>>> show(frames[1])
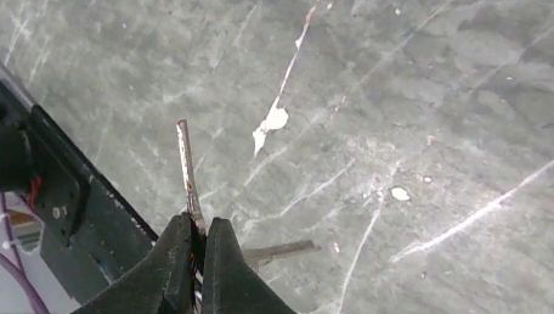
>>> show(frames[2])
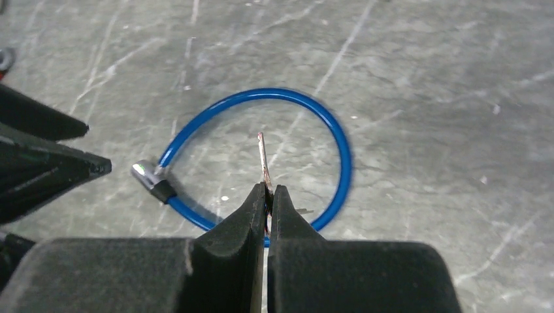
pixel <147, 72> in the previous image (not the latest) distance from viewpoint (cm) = 35.9
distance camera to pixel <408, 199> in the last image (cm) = 28.2
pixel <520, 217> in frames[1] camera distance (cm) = 21.8
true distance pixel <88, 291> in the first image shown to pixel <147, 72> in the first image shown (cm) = 20.4
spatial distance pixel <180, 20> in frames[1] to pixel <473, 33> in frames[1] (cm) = 18.3
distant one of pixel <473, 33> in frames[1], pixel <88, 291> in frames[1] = pixel <88, 291> in frames[1]
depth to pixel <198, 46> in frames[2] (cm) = 34.3
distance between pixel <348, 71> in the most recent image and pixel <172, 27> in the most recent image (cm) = 22.6
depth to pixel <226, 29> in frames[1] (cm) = 30.9
